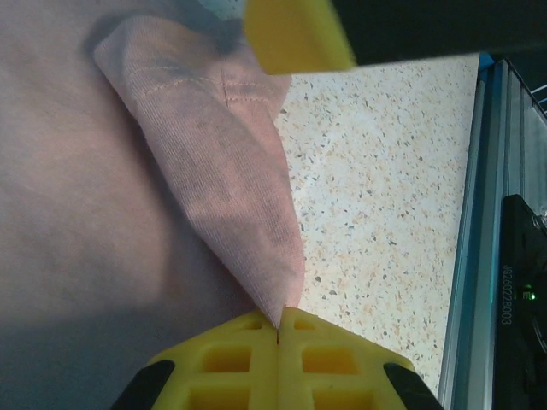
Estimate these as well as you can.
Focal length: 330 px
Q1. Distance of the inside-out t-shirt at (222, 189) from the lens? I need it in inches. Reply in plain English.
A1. Roughly 3.9 inches.

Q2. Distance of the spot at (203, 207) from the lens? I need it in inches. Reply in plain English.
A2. Roughly 3.8 inches.

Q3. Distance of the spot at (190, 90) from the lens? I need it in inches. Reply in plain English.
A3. Roughly 4.0 inches.

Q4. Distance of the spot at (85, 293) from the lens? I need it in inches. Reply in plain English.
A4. Roughly 3.8 inches.

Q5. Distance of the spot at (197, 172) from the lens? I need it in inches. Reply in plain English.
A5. Roughly 3.8 inches.

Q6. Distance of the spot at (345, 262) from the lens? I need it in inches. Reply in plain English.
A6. Roughly 6.3 inches.

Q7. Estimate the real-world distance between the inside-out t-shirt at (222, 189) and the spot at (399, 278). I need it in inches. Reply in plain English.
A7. Roughly 4.9 inches in a straight line.

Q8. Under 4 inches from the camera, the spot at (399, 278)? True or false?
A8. False.

